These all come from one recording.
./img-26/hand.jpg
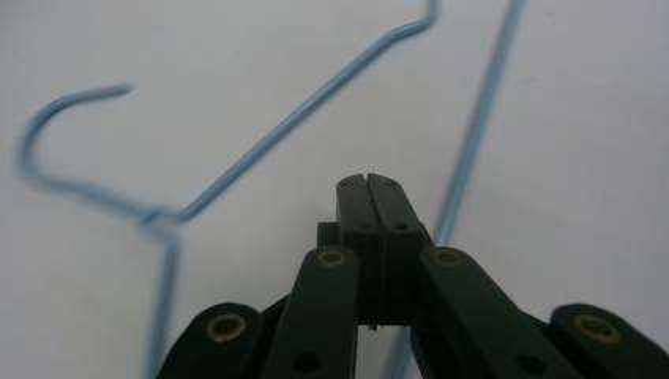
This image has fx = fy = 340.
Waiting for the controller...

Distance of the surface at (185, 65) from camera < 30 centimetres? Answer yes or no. yes
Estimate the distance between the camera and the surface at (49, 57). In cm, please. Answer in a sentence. Its depth is about 18.4 centimetres.
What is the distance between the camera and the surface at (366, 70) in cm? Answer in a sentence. That's 15.9 centimetres.
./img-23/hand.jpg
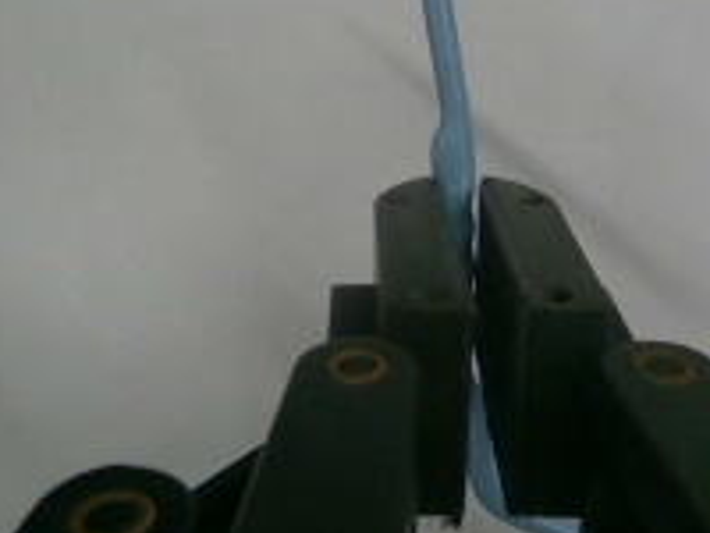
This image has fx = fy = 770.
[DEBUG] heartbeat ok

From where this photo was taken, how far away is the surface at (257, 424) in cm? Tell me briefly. Depth: 15.9 centimetres.
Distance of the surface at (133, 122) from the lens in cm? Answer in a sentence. It's 17.4 centimetres away.
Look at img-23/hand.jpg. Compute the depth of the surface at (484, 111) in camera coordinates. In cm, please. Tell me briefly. About 17.5 centimetres from the camera.
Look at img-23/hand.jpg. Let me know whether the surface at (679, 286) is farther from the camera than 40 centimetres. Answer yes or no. no
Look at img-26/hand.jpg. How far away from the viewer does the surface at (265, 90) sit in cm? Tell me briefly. 16.1 centimetres.
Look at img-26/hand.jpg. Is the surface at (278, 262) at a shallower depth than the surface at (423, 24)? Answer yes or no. yes
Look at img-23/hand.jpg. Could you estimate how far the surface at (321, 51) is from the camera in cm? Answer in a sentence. It's roughly 17.9 centimetres from the lens.
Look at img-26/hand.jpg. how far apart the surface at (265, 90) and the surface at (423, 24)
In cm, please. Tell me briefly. About 8.2 centimetres, straight-line.
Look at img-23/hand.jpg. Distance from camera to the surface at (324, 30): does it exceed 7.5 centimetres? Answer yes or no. yes
